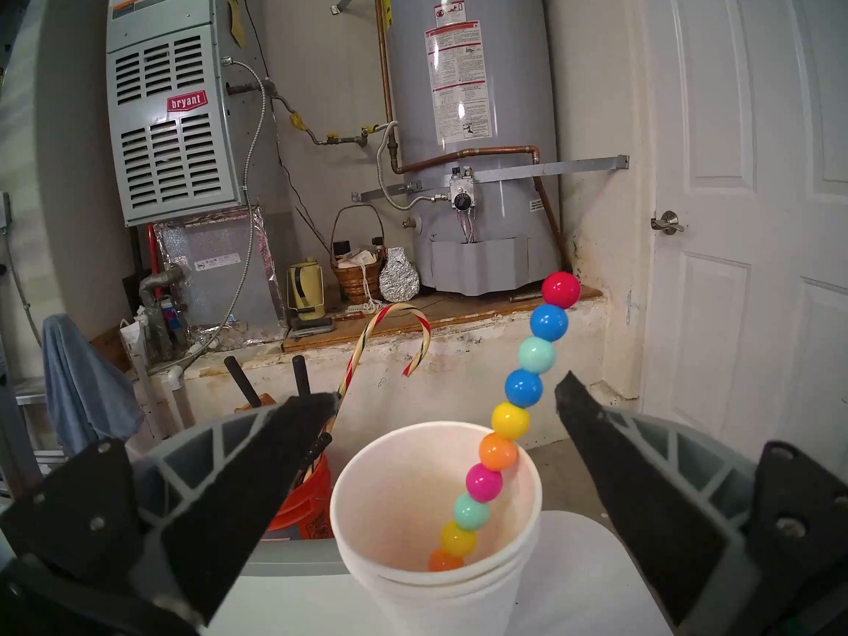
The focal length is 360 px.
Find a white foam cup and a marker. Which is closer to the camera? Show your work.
White foam cup: at (437, 584), depth: about 11.1 cm
Marker: at (518, 420), depth: about 16.2 cm
Comparison: 11.1 < 16.2
Closer: white foam cup
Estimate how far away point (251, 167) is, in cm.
106.4
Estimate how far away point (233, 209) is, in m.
1.022
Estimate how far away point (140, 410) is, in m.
0.811
